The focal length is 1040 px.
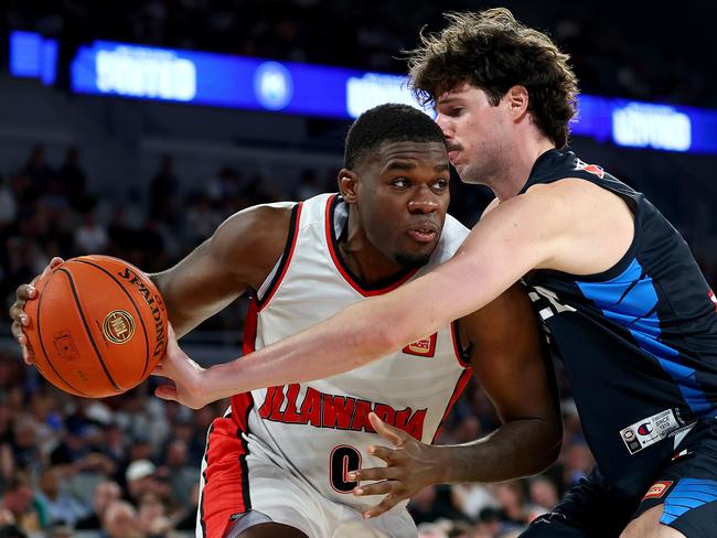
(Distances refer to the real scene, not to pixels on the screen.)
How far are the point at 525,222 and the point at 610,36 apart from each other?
687 inches

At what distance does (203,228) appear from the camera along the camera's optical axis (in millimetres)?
12922

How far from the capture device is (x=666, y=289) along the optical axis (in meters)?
2.90

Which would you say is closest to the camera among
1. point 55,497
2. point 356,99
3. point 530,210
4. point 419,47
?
point 530,210

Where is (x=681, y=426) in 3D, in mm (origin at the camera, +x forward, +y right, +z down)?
(2896, 901, 439)

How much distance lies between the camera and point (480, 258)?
265 centimetres

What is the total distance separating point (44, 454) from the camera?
26.4 ft

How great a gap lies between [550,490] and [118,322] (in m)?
6.32

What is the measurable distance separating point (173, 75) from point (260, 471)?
31.3ft

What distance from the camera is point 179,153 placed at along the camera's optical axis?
48.6 ft

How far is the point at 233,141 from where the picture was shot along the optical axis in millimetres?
15305

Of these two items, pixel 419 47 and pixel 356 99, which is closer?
pixel 419 47

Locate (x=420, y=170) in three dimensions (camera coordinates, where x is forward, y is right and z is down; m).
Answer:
(3.18, 0.19, -0.30)

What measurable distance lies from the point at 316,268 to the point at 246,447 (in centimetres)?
66

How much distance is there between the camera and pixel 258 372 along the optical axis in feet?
8.80

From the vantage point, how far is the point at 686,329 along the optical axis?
2.90m

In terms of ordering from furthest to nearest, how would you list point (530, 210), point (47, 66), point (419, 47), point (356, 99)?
point (356, 99) > point (47, 66) > point (419, 47) > point (530, 210)

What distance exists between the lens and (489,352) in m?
3.28

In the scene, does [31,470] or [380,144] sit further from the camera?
[31,470]

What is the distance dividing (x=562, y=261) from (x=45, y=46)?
33.1 ft

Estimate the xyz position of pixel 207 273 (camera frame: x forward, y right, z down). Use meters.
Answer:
(3.42, -0.50, 0.02)

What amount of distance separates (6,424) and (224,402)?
6.96 ft
